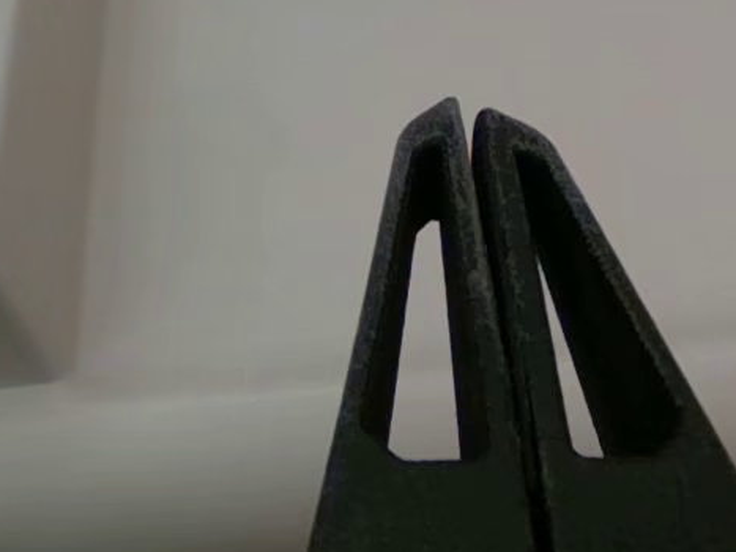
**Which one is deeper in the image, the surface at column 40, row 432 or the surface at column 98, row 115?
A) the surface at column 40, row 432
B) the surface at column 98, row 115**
B

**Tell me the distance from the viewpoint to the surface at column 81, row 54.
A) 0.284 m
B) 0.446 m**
A

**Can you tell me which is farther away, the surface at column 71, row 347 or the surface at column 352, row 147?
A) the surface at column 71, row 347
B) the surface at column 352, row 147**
B

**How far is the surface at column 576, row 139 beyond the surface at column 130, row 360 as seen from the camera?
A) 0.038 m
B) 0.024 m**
A

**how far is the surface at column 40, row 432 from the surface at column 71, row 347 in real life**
0.025 m

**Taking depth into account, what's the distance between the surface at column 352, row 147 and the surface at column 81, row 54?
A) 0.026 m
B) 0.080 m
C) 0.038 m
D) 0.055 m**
B

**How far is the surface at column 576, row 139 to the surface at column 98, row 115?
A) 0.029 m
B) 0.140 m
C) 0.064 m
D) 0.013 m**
B

